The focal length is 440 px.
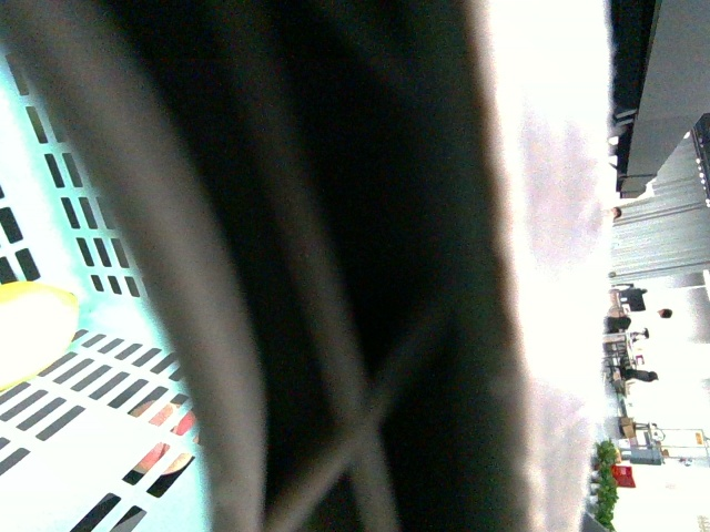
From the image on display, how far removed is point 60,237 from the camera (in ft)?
0.93

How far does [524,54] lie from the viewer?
3.09 inches

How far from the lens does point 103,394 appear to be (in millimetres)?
256

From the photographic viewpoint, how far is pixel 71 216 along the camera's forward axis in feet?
0.91

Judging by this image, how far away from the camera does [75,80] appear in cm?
7.4

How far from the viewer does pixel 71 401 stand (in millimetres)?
251

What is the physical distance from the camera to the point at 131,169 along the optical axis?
79 millimetres

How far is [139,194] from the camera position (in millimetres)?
80

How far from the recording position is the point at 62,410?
0.807 feet
